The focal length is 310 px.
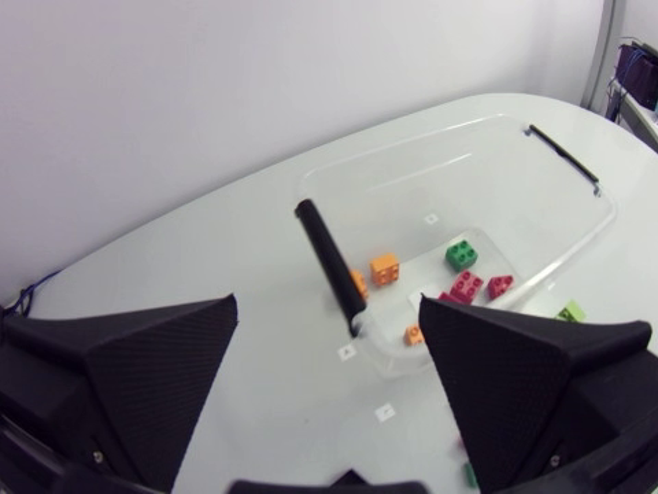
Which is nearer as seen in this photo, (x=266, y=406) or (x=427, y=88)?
(x=266, y=406)

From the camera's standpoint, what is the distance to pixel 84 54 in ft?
0.887

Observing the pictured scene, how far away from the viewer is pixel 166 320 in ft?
0.208

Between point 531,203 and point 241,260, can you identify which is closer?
point 531,203

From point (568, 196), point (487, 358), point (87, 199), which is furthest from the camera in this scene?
point (87, 199)

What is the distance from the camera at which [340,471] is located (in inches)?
10.38

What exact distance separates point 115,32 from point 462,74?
74.2 cm

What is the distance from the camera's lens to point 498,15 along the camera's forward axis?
53.5 centimetres

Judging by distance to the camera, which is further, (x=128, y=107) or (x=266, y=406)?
(x=128, y=107)

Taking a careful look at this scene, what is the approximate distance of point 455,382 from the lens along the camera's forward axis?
3.15 inches

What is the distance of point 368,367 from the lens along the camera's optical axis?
333 mm

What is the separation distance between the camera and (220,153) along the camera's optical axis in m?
0.516

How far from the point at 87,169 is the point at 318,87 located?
44.0 centimetres

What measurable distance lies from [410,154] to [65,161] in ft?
1.719

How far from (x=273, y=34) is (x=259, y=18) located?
0.124 ft

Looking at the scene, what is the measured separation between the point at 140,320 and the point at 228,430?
1.034ft

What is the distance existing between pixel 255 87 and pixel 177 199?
0.254 meters

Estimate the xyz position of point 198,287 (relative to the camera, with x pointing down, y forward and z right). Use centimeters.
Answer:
(6.1, 42.3, -19.0)

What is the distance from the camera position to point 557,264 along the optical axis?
18.8cm

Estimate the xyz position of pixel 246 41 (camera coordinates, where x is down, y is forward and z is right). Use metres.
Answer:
(-0.315, 0.393, -0.129)

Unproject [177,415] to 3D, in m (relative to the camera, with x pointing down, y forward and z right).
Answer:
(0.044, 0.064, -0.038)

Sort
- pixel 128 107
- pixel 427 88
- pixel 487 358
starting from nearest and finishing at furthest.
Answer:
pixel 487 358 → pixel 128 107 → pixel 427 88

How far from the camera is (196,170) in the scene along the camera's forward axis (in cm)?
51.5
